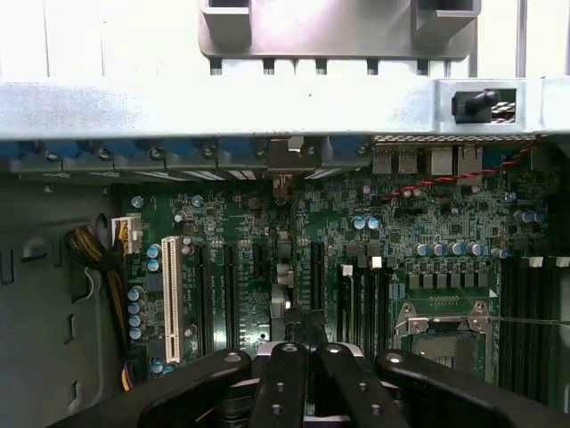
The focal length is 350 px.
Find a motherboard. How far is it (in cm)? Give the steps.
Pixel: (401, 271)
Opposite edges: (127, 281), (503, 274)
Apparent size = sqrt((503 - 127)^2 + (281 - 274)^2) = 376 px
True size ≈ 27.4 cm
Depth = focal length * true size / apparent size = 350 * 27.4 / 376 = 25.5 cm
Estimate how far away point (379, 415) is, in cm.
7.3
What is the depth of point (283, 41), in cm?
25.5
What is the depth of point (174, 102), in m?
0.095
